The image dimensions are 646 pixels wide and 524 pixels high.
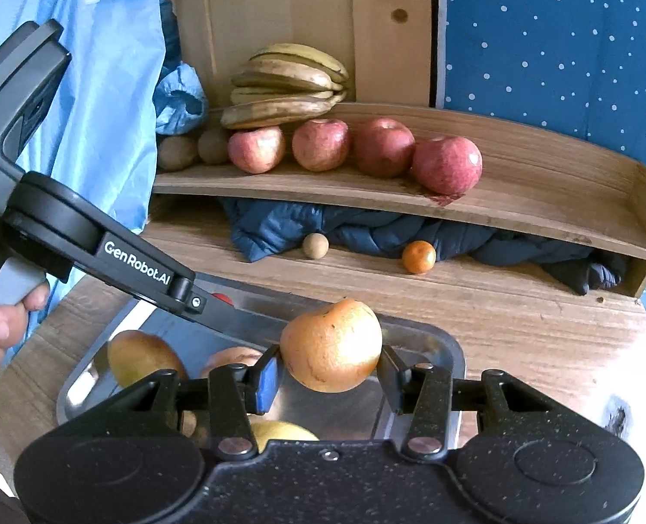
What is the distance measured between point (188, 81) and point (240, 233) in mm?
223

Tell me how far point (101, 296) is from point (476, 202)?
442mm

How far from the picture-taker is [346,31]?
30.9 centimetres

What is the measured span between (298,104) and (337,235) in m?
0.150

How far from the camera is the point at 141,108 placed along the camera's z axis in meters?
0.334

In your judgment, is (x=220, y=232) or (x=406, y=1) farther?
(x=220, y=232)

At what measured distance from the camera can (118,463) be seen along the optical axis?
0.139 feet

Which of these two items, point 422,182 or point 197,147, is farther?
point 197,147

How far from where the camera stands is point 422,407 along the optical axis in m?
0.069

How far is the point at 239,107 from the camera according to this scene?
0.326 metres

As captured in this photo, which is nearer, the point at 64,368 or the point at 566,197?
the point at 64,368

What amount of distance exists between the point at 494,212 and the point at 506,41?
0.197m

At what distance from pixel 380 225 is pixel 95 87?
0.390 metres

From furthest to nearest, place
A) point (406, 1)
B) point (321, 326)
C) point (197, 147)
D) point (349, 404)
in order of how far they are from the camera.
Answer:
point (197, 147)
point (406, 1)
point (349, 404)
point (321, 326)

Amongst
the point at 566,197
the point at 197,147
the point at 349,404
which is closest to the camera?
the point at 349,404

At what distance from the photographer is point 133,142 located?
0.336m

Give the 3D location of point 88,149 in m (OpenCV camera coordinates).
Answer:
(-0.292, -0.143, 0.307)

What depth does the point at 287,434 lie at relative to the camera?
159 mm

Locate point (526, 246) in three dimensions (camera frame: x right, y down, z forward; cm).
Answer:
(22.2, -1.9, 30.5)

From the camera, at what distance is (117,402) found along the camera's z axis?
64 mm

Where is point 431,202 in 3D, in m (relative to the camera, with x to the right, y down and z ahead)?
(0.106, -0.059, 0.303)

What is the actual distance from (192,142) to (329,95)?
196mm

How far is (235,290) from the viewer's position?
30.6 centimetres
